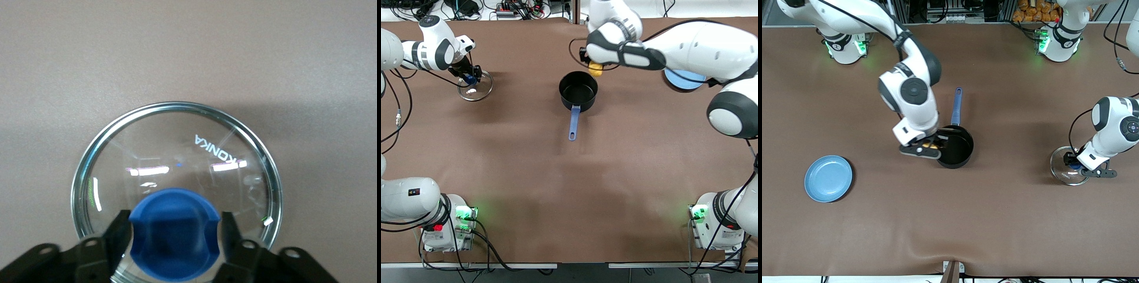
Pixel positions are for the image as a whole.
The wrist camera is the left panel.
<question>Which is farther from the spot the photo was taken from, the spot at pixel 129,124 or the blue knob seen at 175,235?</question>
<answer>spot at pixel 129,124</answer>
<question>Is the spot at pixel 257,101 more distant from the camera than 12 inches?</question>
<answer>No.</answer>
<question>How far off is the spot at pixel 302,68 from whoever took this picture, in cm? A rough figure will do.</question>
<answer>18</answer>
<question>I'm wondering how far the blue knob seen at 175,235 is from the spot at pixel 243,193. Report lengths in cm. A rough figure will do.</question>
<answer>8</answer>
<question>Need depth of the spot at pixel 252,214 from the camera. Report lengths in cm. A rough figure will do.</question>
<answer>20</answer>
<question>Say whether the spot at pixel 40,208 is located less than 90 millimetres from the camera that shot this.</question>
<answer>No.</answer>
